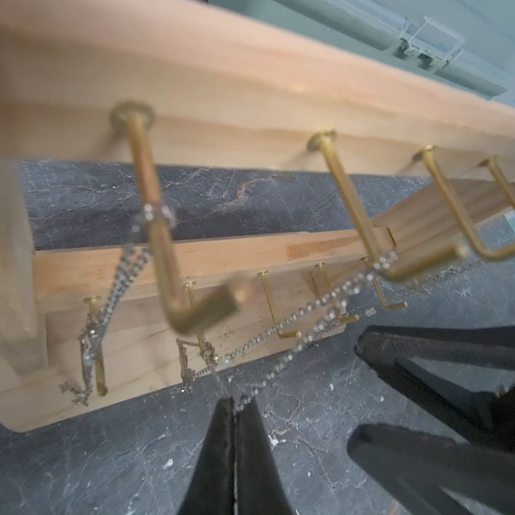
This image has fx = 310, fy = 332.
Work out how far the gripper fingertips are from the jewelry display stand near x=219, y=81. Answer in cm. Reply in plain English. The Euclidean distance from the gripper fingertips to the jewelry display stand near x=219, y=81 is 8.8 centimetres.
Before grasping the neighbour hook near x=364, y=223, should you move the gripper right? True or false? true
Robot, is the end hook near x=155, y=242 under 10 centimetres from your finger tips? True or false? true
